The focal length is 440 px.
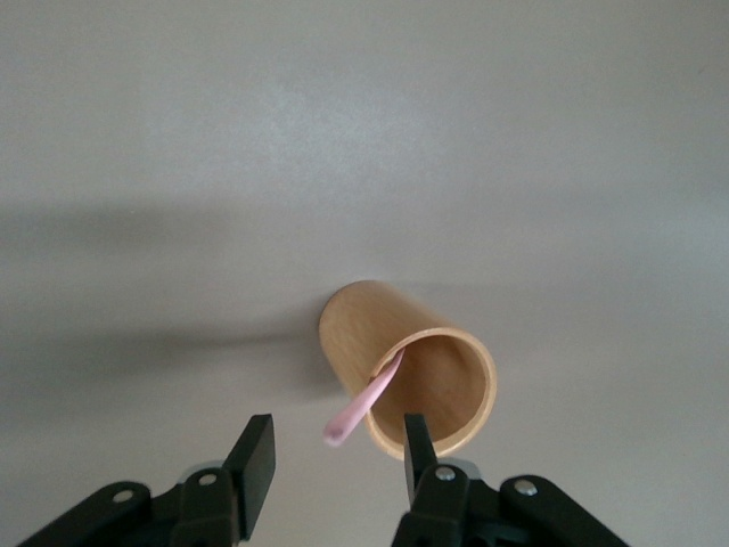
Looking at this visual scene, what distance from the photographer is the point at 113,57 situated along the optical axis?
26.8 cm

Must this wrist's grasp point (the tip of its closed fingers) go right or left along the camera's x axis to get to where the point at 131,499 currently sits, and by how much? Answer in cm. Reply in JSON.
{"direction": "left", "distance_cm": 4.6}

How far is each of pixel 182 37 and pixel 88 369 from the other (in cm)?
23.2

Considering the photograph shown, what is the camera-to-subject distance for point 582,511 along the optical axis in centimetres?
9.8

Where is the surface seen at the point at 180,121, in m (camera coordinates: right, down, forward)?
(-0.122, -0.101, 0.286)

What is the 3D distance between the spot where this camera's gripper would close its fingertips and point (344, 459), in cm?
23.8

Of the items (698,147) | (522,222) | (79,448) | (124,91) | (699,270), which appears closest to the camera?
(124,91)

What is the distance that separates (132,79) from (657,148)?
0.432m

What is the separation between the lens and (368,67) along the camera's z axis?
1.024 feet

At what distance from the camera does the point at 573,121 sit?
0.369 m

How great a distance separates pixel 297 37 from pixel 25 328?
10.44 inches

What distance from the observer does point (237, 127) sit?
0.974ft

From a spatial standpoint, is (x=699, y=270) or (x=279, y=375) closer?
(x=279, y=375)

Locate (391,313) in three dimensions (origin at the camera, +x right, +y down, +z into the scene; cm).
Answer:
(1.5, 2.4, 27.2)

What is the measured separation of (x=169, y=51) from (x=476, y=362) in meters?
0.270

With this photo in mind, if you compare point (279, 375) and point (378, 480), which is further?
point (378, 480)

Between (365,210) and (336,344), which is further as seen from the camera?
(365,210)

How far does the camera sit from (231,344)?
330 mm

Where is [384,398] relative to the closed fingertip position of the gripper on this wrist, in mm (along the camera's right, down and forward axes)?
(23, 27, 149)

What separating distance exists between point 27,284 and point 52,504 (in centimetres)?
16.5

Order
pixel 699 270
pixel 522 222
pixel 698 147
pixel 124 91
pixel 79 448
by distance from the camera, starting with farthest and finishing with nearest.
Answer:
pixel 699 270, pixel 698 147, pixel 522 222, pixel 79 448, pixel 124 91

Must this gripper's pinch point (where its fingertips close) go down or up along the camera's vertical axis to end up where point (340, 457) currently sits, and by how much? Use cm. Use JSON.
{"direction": "down", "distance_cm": 9.7}

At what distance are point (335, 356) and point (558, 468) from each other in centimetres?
31.0

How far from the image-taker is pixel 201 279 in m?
0.313

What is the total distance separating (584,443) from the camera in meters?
0.458

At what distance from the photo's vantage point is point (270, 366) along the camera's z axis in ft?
1.122

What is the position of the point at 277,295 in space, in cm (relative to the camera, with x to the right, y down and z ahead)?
(-6.8, 1.5, 33.1)
